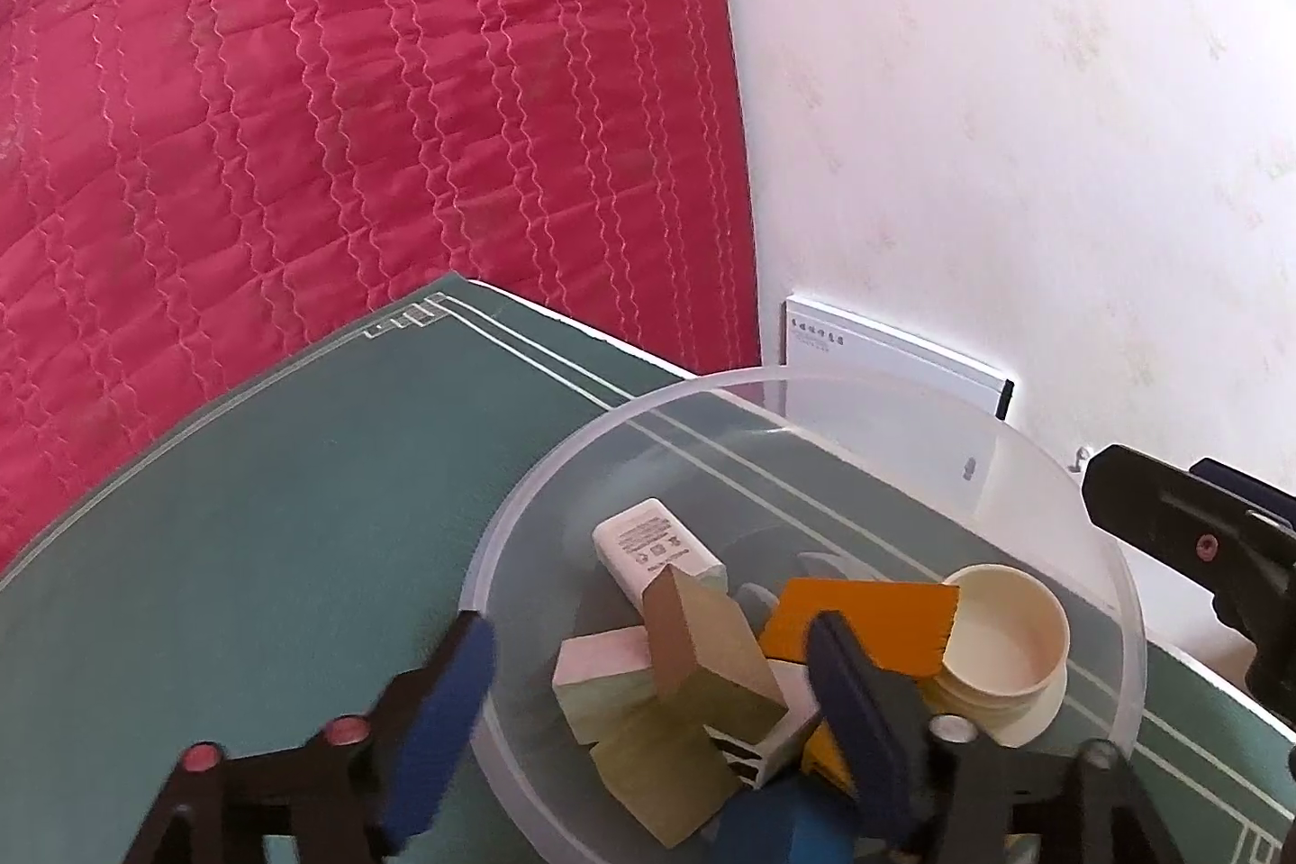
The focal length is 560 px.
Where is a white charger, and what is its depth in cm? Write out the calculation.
Pixel: (650, 550)
Opposite edges: (621, 587), (694, 535)
Size in pixels = √((694 - 621)² + (587 - 535)²) = 90 px
Actual size ≈ 3.1 cm
Distance = focal length · actual size / size in pixels = 560 · 3.1 / 90 = 19.3 cm
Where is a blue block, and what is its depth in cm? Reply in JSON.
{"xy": [781, 843], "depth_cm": 10.8}
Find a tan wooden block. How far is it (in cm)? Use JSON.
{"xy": [709, 641], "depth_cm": 12.2}
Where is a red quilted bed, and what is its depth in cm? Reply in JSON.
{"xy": [289, 91], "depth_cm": 34.2}
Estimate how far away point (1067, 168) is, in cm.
43.1
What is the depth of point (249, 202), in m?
0.37
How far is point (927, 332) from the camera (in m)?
0.72
